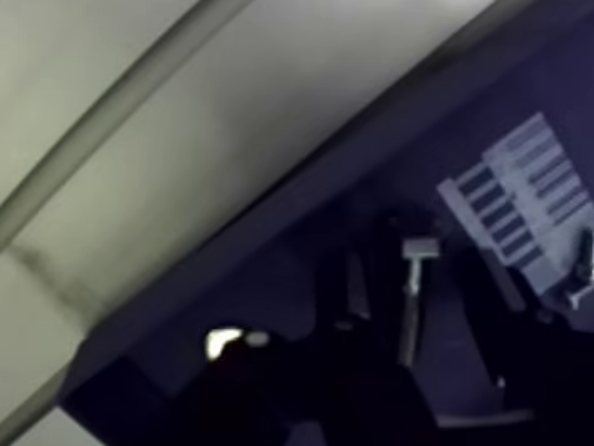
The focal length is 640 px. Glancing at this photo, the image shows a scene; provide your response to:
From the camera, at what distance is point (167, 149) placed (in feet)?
0.560

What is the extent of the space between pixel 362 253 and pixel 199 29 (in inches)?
2.97

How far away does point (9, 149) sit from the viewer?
0.169 metres

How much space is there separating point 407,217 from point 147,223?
7.3 cm

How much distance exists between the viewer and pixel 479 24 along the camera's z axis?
0.533 ft

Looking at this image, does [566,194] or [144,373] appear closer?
[566,194]

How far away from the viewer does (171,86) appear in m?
0.164

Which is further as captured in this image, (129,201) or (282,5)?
(129,201)

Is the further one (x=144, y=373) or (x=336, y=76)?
(x=144, y=373)

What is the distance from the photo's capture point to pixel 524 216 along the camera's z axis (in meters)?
0.174

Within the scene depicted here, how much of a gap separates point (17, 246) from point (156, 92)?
64 millimetres

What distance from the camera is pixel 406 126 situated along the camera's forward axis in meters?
0.146

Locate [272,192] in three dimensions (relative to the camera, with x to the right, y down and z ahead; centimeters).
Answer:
(-0.6, -0.8, 17.2)

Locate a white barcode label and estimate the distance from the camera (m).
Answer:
(533, 197), 0.172 m

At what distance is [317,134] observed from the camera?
17.0cm

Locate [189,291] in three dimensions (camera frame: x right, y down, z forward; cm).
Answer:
(-2.7, 1.7, 16.1)

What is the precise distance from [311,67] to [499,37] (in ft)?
0.161

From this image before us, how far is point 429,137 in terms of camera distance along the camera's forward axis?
0.164m
